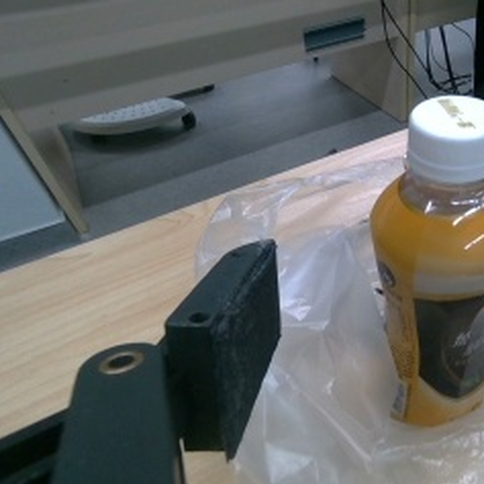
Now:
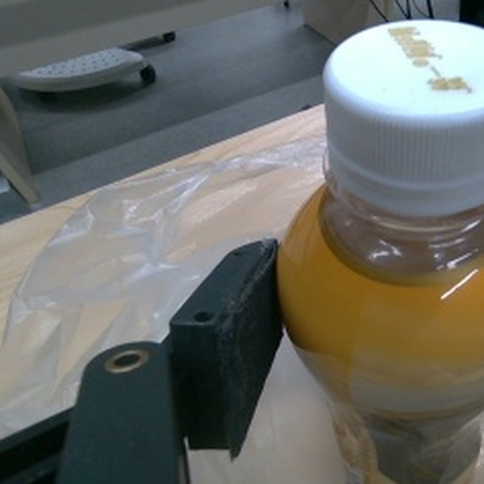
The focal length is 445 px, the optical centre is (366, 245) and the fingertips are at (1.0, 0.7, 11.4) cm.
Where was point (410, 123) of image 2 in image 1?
[448, 140]
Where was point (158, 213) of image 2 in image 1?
[265, 211]
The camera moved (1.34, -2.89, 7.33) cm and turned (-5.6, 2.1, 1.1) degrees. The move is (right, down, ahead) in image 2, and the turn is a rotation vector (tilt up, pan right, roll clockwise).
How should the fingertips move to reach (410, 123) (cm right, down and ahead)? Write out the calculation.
In image 1: (448, 140)
Lens distortion: small
Corrected for the turn = (448, 140) rotated by (5.6, -2.1, -1.1) degrees = (431, 92)
Disparity in y = 92 - 123 = -31 px
Pixels from centre = 92 - 245 = -153 px
Depth = (focal length * move down - pixels from centre * move ahead) / disparity = (445 * (-2.89) - (-153) * 7.33) / (-31) = (-1286.05 - (-1121.49)) / (-31) = -164.56 / (-31) = 5.3 cm
Right of the camera = (x - centre x) * depth / focal length = (410 - 366) * 5.3 / 445 = 0.5 cm
Down from the camera = (y - centre y) * depth / focal length = (123 - 245) * 5.3 / 445 = -1.5 cm
From the fingertips = (right, down, depth) - fingertips = (0.5, -1.5, 5.3) - (1.0, 0.7, 11.4) = (-0.5, -2.2, -6.1) cm
Would the fingertips close on that exact spot? no
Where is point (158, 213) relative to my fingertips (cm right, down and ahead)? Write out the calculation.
In image 1: (265, 211)
Lens distortion: small
Corrected for the turn = (265, 211) rotated by (5.6, -2.1, -1.1) degrees = (245, 168)
Disparity in x = 245 - 158 = 87 px
Pixels from centre = 245 - 366 = -121 px
Depth = (focal length * move right - pixels from centre * move ahead) / disparity = (445 * 1.34 - (-121) * 7.33) / 87 = (596.3 - (-886.93)) / 87 = 1483.23 / 87 = 17.0 cm
Right of the camera = (x - centre x) * depth / focal length = (158 - 366) * 17.0 / 445 = -7.9 cm
Down from the camera = (y - centre y) * depth / focal length = (213 - 245) * 17.0 / 445 = -1.2 cm
From the fingertips = (right, down, depth) - fingertips = (-7.9, -1.2, 17.0) - (1.0, 0.7, 11.4) = (-8.9, -1.9, 5.6) cm
Would the fingertips close on that exact spot? no
